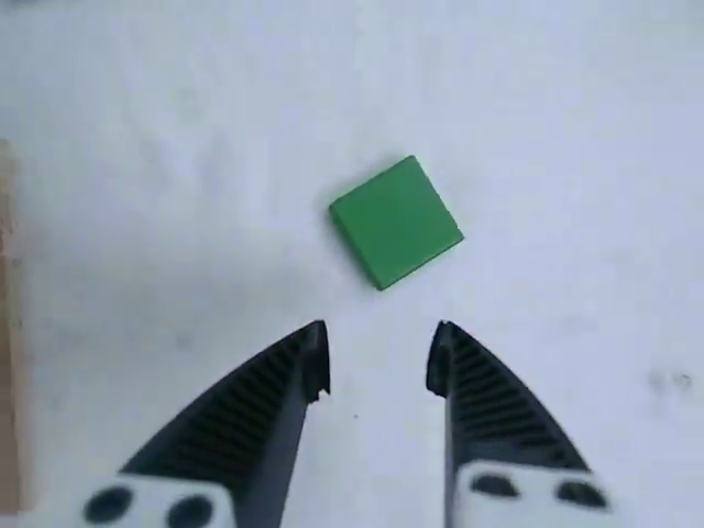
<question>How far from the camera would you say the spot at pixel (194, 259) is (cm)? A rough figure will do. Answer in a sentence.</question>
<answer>The estimated depth of the spot at pixel (194, 259) from the camera is 17 cm.</answer>
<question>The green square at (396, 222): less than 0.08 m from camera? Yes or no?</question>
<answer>No</answer>
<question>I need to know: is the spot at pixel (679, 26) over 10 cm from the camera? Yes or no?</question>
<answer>Yes</answer>
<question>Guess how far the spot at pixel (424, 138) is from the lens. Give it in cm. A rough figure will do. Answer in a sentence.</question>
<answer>Relative to the camera, the spot at pixel (424, 138) sits at a depth of 18 cm.</answer>
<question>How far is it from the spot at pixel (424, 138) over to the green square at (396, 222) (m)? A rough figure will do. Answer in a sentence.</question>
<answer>The direct distance between the spot at pixel (424, 138) and the green square at (396, 222) works out to 0.03 m.</answer>
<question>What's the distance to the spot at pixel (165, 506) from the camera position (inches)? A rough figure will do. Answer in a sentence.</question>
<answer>The distance from the camera to the spot at pixel (165, 506) is 3 in.</answer>
